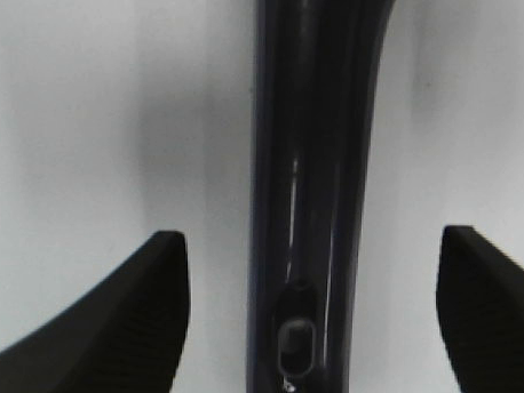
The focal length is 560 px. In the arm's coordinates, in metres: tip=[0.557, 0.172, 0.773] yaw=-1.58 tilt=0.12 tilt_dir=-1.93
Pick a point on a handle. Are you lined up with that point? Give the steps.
Handle: pixel (306, 157)
Where the gripper would land: (289, 167)
Offset right in the picture ~ 0.004 m
Offset up in the picture ~ 0.003 m
Picture right, in the arm's axes = (cos(yaw), sin(yaw)) = (cos(-1.58), sin(-1.58)) = (-0.009, -1.000)
Picture up, in the arm's axes = (-sin(yaw), cos(yaw)) = (1.000, -0.009)
Move = offset right * picture right + offset up * picture up = 0.004 * (-0.009, -1.000) + 0.003 * (1.000, -0.009) = (0.003, -0.004) m
Goal = tip + move = (0.557, 0.172) + (0.003, -0.004) = (0.560, 0.168) m
Length of the move = sqrt(0.003**2 + (-0.004)**2) = 0.005 m
Lined up (within 0.02 m)? 0.005 < 0.02, so yes
